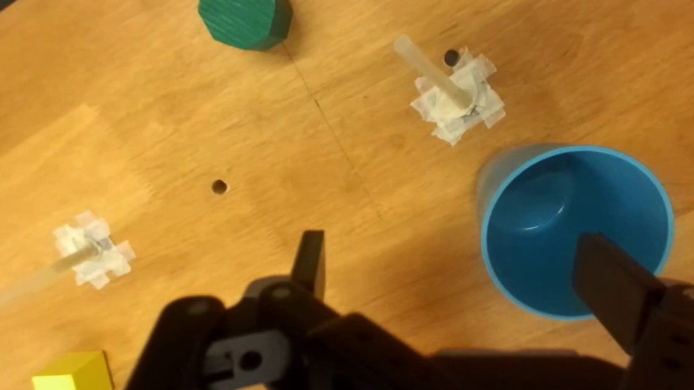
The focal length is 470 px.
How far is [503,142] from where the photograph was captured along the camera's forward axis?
0.27 meters

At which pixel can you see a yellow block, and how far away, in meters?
(69,385), 0.307 meters

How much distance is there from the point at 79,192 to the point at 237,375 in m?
0.24

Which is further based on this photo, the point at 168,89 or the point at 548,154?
the point at 168,89

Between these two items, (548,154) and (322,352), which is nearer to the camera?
(322,352)

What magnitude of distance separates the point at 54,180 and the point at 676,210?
38.0 cm

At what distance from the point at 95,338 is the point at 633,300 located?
0.33 meters

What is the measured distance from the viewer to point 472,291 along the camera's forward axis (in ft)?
0.96

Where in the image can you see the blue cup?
(575, 225)

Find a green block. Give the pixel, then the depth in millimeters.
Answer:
[241, 9], 227 millimeters

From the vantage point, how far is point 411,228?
287mm

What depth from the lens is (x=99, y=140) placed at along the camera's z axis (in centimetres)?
29.3

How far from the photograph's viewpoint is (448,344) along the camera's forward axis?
30.4 cm

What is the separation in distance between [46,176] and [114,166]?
0.05 meters

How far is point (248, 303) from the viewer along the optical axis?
0.12m

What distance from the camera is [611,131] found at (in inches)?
10.21

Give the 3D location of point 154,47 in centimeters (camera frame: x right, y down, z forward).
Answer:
(-11.2, -8.6, 27.5)

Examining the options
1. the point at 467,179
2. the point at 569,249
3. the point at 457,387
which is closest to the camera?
the point at 457,387

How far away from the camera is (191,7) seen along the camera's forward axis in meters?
0.27

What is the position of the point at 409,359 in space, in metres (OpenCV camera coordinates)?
(0.011, 0.030, 0.085)
